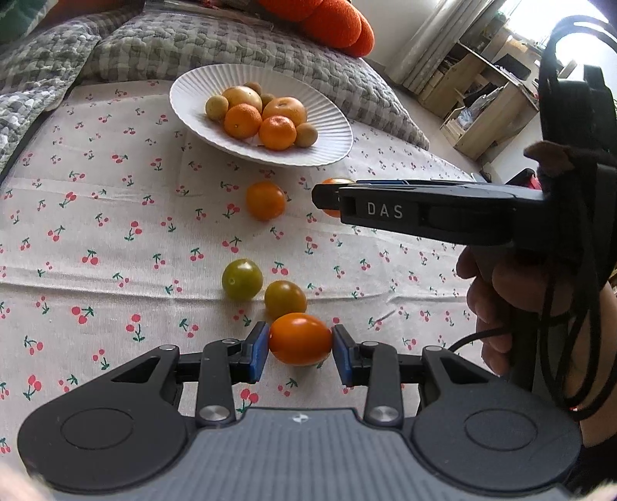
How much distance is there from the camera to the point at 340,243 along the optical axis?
0.895ft

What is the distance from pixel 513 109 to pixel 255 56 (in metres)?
2.043

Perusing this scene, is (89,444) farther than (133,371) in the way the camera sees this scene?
No

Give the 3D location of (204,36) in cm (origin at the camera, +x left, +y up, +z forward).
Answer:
(13.3, 31.8, 29.2)

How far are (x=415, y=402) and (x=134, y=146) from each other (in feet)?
1.171

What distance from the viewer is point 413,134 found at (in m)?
0.472

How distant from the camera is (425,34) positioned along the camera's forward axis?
1521mm

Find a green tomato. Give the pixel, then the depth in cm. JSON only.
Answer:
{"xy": [242, 278], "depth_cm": 19.2}

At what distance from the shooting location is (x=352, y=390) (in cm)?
20.2

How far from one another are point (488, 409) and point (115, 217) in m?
0.253

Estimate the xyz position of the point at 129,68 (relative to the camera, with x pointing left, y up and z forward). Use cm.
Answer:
(22.5, 26.0, 26.4)

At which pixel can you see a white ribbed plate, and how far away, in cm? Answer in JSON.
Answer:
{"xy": [185, 96], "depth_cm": 24.9}

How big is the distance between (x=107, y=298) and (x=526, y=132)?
235.0cm

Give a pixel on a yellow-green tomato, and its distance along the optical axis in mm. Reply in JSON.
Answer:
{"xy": [285, 299], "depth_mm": 196}

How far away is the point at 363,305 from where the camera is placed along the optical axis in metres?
0.245

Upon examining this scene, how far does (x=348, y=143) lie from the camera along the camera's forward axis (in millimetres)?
298

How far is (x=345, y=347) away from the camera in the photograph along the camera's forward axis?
113mm

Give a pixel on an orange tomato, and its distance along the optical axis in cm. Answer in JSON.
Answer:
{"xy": [265, 200], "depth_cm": 23.8}

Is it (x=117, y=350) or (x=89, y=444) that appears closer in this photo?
(x=89, y=444)

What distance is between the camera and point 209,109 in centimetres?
25.3

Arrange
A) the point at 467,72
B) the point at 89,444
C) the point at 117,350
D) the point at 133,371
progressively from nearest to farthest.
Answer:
the point at 89,444 → the point at 133,371 → the point at 117,350 → the point at 467,72
